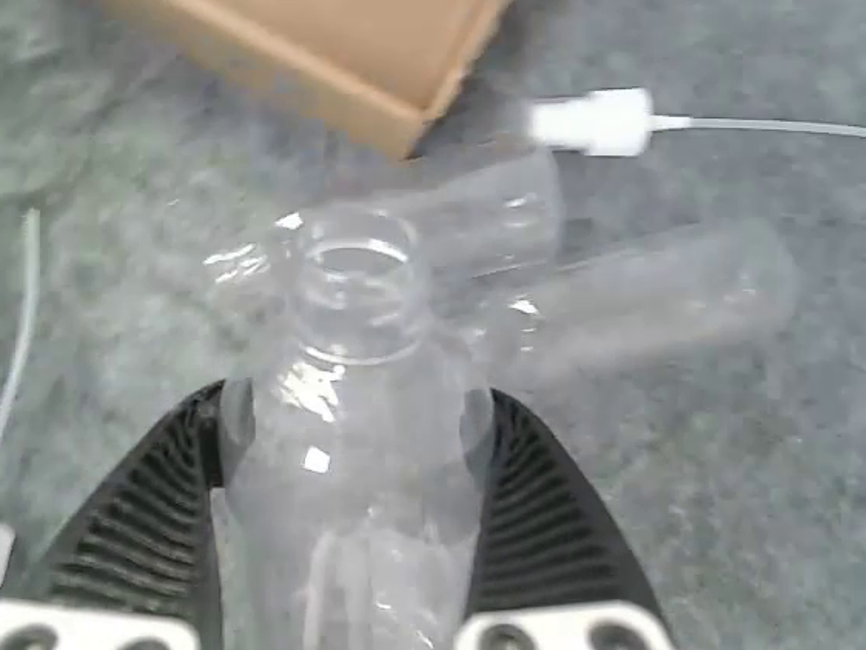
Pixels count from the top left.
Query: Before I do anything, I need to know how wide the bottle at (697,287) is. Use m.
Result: The true width of the bottle at (697,287) is 0.042 metres.
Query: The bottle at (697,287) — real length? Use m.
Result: End to end, the bottle at (697,287) spans about 0.122 metres.
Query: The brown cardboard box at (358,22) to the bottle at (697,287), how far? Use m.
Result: Taking depth into account, the brown cardboard box at (358,22) and the bottle at (697,287) are 0.154 metres apart.
